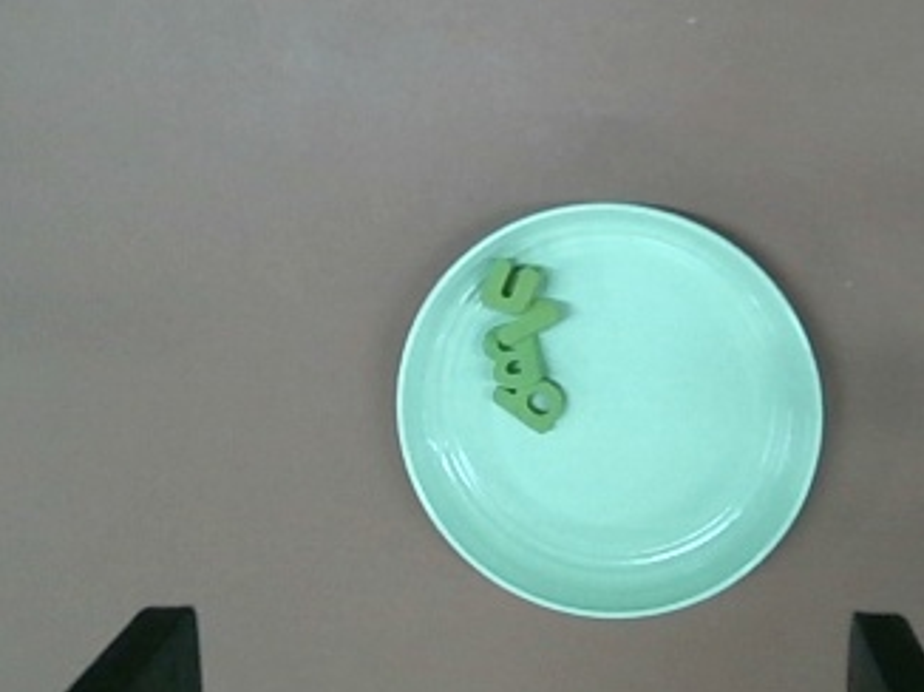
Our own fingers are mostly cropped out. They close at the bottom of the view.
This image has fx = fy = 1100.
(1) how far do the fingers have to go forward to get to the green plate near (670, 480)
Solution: 368 millimeters
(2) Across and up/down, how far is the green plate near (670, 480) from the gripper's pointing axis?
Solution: 47 millimeters to the right, then 79 millimeters down
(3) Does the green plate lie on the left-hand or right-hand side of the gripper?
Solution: right
